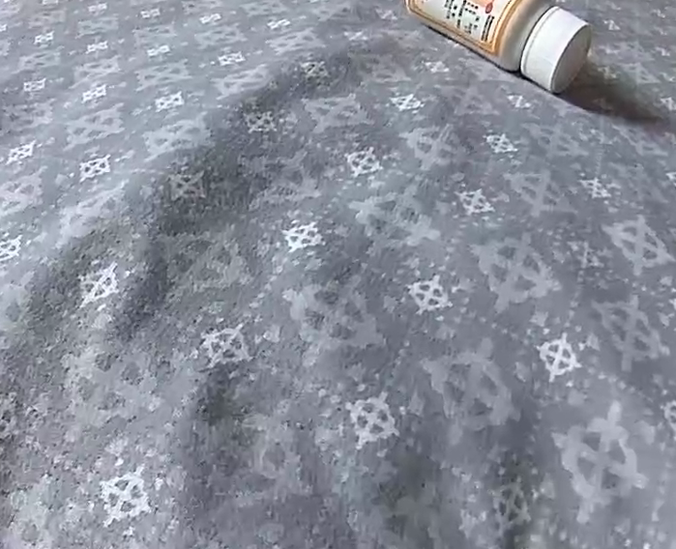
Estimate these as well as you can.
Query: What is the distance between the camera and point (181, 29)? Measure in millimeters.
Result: 247
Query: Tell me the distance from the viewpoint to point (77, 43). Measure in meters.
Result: 0.242
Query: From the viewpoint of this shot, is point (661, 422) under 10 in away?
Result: yes
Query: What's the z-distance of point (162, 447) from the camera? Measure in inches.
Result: 4.3
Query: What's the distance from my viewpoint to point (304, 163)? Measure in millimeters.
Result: 175
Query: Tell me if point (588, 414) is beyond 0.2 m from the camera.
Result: no
